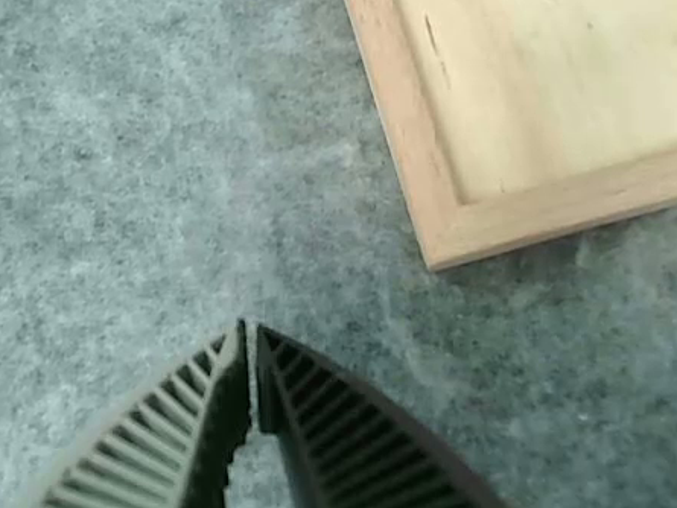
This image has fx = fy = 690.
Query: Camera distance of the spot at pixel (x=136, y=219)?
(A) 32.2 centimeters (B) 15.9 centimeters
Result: (B) 15.9 centimeters
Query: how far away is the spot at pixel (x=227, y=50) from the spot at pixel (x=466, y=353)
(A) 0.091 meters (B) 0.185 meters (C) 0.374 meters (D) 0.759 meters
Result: (A) 0.091 meters
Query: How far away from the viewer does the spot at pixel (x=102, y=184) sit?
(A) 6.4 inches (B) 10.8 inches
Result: (A) 6.4 inches
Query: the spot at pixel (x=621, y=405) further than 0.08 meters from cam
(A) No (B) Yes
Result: (B) Yes
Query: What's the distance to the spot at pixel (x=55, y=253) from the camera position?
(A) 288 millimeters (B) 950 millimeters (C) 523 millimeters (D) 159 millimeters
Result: (D) 159 millimeters
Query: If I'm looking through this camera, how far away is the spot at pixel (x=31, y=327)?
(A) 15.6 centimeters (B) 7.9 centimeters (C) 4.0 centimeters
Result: (A) 15.6 centimeters
